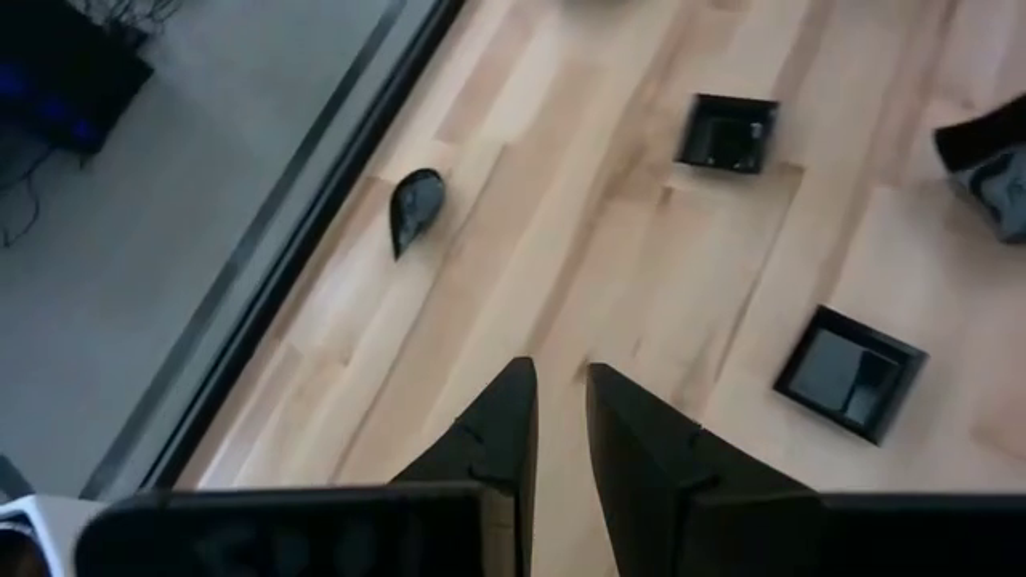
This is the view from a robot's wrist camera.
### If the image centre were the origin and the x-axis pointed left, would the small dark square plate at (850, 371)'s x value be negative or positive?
Negative.

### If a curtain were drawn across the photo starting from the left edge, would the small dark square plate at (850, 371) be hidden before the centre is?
No.

